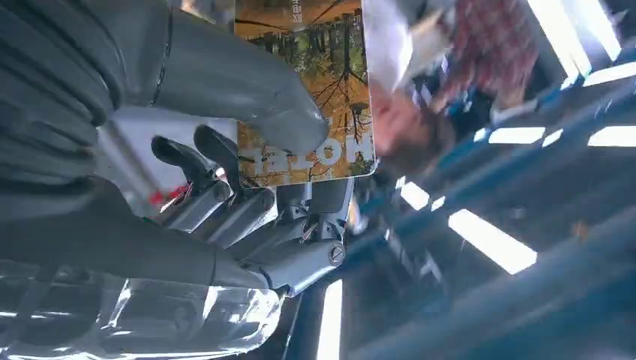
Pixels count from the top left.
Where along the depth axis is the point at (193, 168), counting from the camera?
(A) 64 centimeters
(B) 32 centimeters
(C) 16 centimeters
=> (C)
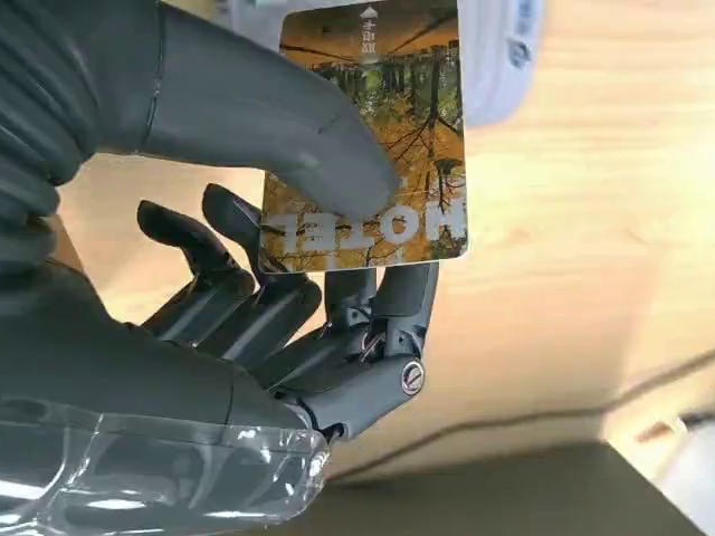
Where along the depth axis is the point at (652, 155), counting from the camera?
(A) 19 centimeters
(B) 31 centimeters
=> (B)
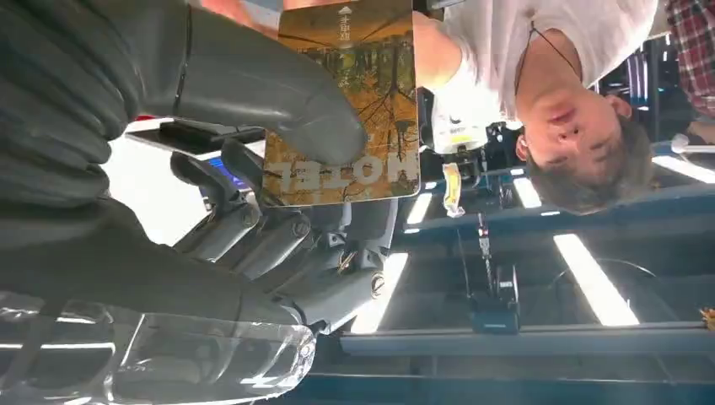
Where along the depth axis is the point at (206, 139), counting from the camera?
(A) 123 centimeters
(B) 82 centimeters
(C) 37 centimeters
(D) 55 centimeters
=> (A)
